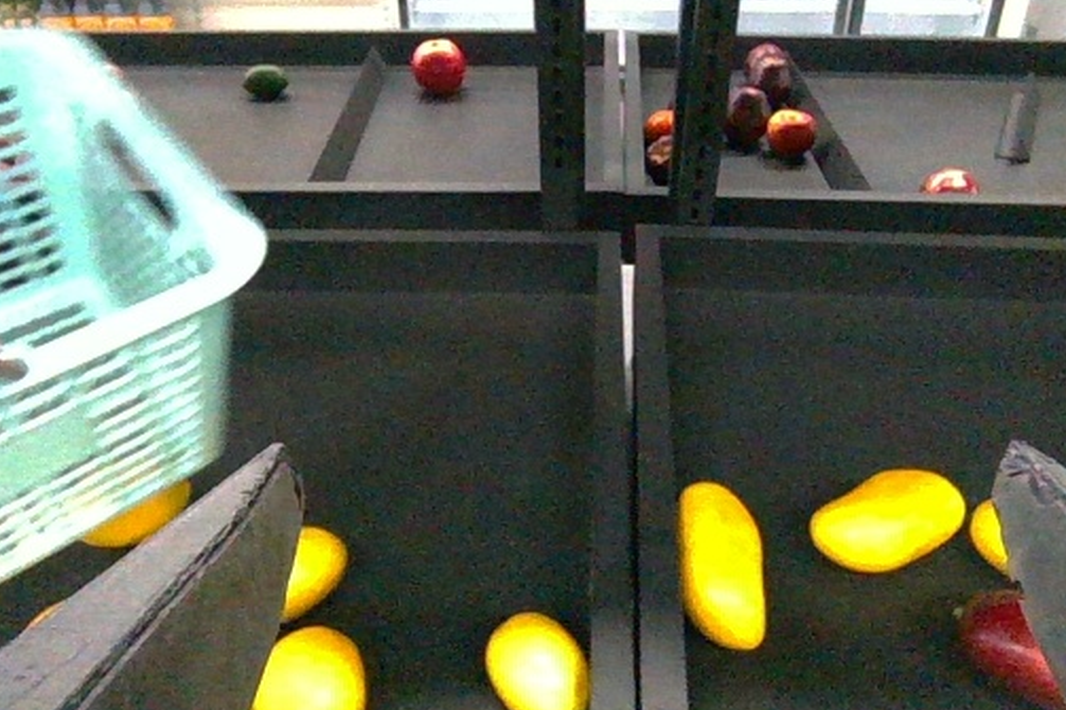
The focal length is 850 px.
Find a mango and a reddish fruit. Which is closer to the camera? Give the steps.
Mango: pixel (717, 530), depth ≈ 58.8 cm
Reddish fruit: pixel (439, 60), depth ≈ 142.5 cm
Depths: 58.8 < 142.5
Closer to the camera: mango
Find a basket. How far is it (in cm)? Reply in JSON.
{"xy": [54, 225], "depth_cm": 65.5}
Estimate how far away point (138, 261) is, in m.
0.568
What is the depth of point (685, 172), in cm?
89.5
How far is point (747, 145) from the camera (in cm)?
125.6
